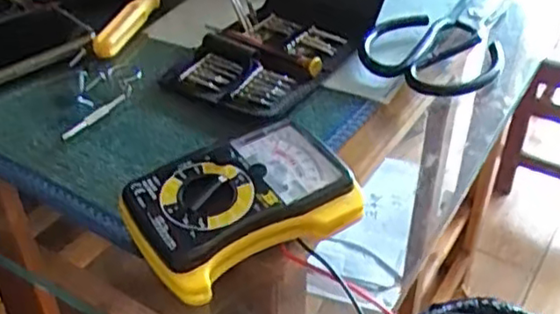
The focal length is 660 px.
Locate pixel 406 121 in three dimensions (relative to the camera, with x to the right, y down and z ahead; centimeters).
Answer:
(8.9, -2.5, 46.3)

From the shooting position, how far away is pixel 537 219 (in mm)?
1304

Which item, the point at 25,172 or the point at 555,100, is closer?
the point at 25,172

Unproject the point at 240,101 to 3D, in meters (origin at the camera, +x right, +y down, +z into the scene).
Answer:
(-0.027, -0.038, 0.455)

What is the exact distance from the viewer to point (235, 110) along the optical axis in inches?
17.83

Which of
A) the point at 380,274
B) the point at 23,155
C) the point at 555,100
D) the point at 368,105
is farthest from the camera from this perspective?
the point at 555,100

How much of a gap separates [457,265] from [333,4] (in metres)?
0.72

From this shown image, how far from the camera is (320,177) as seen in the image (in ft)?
1.20

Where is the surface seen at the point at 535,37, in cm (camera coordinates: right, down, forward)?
(51.8, -24.3, 132.6)

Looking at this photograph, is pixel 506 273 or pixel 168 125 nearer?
pixel 168 125

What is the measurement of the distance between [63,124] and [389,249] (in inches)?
32.50

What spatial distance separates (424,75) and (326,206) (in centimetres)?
18.8

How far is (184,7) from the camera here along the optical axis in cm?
57.7

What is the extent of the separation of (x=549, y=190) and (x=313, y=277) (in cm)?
63.7

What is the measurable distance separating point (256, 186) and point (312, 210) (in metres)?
0.03

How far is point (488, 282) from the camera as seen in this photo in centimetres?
123.0

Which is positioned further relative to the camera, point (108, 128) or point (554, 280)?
point (554, 280)

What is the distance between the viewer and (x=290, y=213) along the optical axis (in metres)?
0.34

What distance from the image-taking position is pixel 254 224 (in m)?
0.34

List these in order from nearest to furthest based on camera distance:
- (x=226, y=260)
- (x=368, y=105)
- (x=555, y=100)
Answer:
1. (x=226, y=260)
2. (x=368, y=105)
3. (x=555, y=100)

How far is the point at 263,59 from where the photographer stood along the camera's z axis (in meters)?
0.48

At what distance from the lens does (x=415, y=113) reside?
0.48 metres
